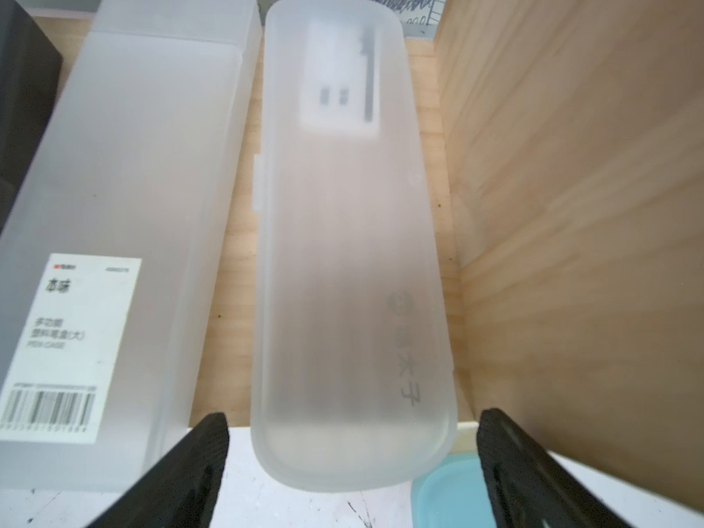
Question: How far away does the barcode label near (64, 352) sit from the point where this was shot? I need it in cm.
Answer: The barcode label near (64, 352) sits about 9.7 cm away.

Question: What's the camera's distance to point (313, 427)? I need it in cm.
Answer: Looks like 10.2 cm.

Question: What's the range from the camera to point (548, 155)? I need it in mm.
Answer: Estimated at 86 mm.

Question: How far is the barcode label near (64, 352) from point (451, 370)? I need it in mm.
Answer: ~133 mm

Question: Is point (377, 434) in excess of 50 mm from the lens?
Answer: yes

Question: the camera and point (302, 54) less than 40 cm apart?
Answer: yes

